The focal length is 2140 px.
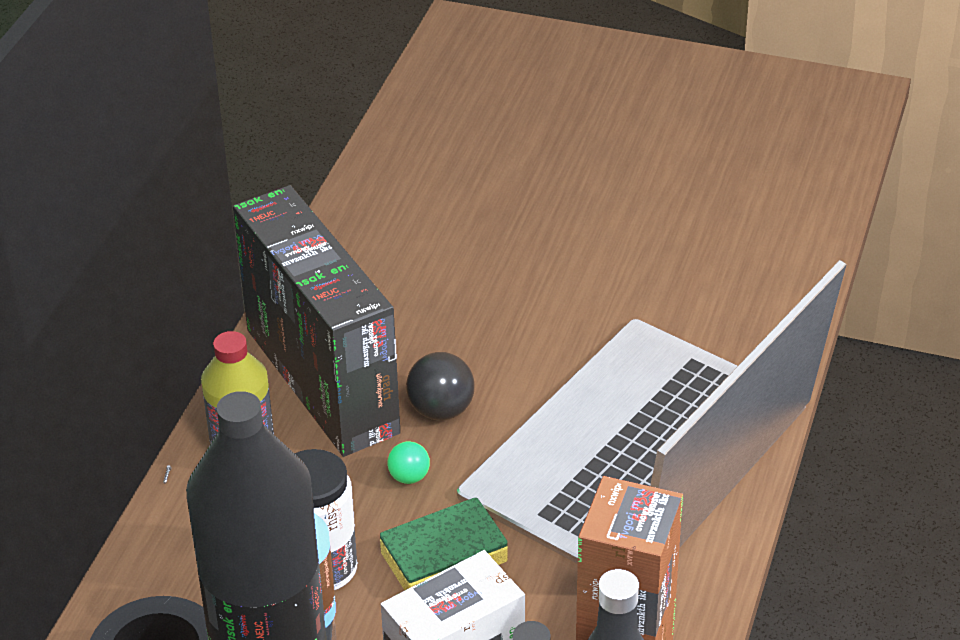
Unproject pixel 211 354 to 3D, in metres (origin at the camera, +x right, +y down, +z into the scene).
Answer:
(-0.382, 0.049, 3.047)

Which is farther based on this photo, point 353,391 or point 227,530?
point 353,391

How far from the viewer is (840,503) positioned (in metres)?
3.30

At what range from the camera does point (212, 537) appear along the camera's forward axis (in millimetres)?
1489

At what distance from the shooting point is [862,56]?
126.43 inches

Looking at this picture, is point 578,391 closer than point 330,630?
No

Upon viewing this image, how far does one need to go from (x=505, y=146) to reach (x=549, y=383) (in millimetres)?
393

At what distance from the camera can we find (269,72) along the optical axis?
4177mm

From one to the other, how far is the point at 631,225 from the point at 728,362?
247 mm

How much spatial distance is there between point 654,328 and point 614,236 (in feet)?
0.54

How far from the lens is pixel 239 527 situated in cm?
147.5

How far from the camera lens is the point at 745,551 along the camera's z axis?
196.2 centimetres

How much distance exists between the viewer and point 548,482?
2014 mm

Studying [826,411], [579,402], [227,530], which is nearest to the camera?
[227,530]

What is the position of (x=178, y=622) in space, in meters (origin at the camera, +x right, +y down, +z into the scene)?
(-0.261, 0.262, 1.858)

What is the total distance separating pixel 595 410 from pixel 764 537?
218 millimetres

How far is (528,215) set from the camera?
7.650 ft
